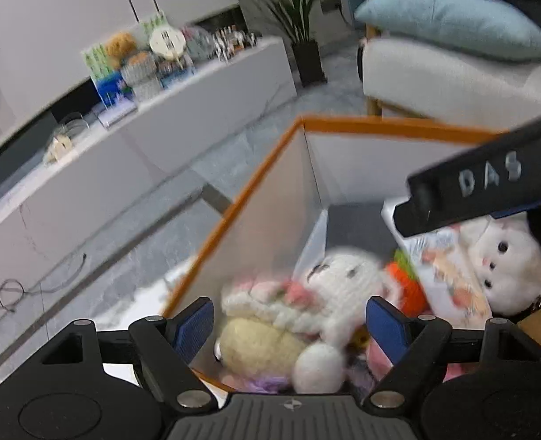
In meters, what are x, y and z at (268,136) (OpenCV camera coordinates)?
(-0.011, -0.330, 1.285)

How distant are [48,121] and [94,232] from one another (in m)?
0.520

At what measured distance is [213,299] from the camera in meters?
0.197

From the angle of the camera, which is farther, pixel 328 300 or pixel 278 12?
pixel 278 12

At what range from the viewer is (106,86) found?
1.150 m

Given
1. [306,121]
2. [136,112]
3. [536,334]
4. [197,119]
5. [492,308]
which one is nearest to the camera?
[536,334]

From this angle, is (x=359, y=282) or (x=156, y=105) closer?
(x=359, y=282)

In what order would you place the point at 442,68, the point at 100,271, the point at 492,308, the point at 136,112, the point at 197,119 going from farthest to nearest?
the point at 197,119 → the point at 136,112 → the point at 100,271 → the point at 442,68 → the point at 492,308

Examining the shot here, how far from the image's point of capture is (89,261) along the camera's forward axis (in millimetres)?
1056

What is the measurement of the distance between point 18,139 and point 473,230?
150.6cm

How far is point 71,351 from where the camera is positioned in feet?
0.258

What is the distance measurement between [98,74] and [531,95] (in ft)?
4.584

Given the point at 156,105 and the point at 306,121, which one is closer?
the point at 306,121

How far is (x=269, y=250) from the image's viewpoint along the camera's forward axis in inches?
9.88

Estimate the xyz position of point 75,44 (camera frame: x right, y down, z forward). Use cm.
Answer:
(-78.2, -68.8, 100.1)

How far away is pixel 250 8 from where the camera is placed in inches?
54.07

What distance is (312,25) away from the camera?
1648 mm

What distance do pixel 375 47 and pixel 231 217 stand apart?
70.7 centimetres

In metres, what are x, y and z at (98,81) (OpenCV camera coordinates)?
(-0.705, -0.558, 1.123)

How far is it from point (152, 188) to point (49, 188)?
0.416m

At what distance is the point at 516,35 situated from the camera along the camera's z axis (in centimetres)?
36.6

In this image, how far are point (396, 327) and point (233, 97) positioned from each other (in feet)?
4.321

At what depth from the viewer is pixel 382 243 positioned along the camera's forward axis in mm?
250
